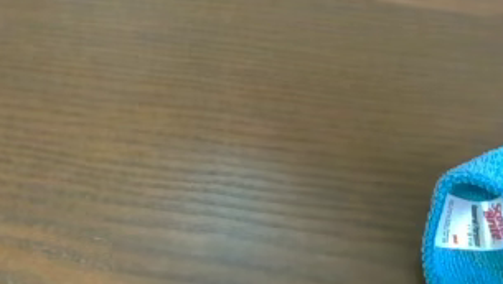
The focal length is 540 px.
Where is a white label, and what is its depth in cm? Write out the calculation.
Location: (480, 225)
Endpoints: (479, 250), (482, 202)
Span in pixels = sqrt((482 - 479)^2 + (250 - 202)^2) = 48 px
Physical span: about 1.9 cm
Depth = focal length * physical span / span in pixels = 540 * 1.9 / 48 = 21.4 cm
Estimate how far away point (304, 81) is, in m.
0.246
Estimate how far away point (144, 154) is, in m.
0.221
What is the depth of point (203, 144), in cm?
22.5
